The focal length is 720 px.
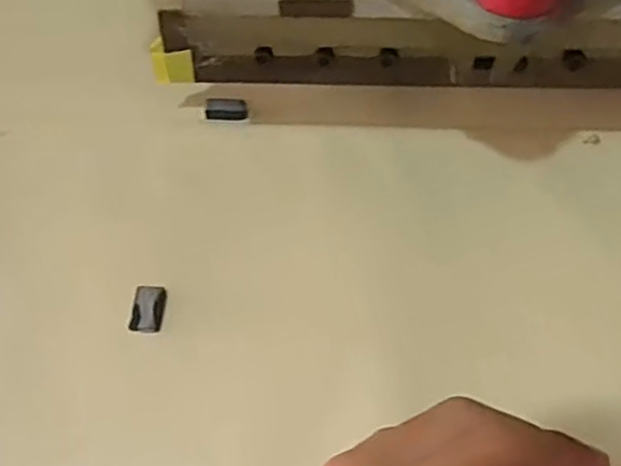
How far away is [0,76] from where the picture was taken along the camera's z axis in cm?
43.3

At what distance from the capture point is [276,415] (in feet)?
1.01

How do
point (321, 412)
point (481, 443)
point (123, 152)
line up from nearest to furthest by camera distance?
point (481, 443) < point (321, 412) < point (123, 152)

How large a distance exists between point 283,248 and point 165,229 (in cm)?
6.4

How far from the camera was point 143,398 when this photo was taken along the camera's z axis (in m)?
0.31

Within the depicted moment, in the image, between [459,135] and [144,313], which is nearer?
[144,313]

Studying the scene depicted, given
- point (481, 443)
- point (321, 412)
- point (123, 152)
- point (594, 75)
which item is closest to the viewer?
point (481, 443)

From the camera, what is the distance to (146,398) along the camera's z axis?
31.1cm

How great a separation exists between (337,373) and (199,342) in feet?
0.21

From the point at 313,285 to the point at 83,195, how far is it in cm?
13.8

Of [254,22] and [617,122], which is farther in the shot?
[617,122]

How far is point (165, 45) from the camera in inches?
14.68

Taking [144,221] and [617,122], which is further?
[617,122]

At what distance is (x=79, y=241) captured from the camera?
0.36 metres

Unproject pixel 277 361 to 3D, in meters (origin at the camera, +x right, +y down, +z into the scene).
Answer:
(-0.015, 0.056, 0.319)

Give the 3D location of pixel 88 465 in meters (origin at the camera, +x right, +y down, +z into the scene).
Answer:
(-0.091, 0.095, 0.296)

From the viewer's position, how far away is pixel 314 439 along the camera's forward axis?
300mm

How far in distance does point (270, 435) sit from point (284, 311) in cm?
5.7

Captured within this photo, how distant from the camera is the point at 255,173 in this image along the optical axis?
384 millimetres

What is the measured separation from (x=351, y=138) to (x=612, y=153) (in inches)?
5.46

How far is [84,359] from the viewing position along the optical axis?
320 millimetres

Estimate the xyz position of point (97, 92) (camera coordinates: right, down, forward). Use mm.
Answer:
(-129, -85, 426)

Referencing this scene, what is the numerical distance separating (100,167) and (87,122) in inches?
1.49
